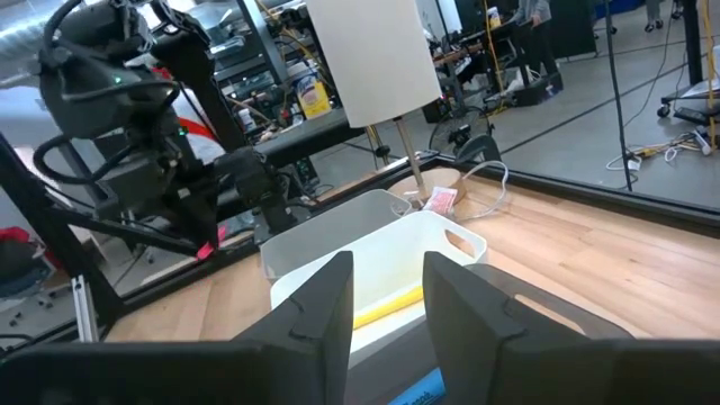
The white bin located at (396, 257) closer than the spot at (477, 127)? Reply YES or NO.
YES.
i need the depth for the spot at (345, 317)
~0.082m.
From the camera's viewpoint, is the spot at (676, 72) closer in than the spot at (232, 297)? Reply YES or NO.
NO.
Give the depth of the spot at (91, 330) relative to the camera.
~0.625m.
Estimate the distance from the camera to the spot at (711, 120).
~2.033m.
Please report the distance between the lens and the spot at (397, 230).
~0.389m.
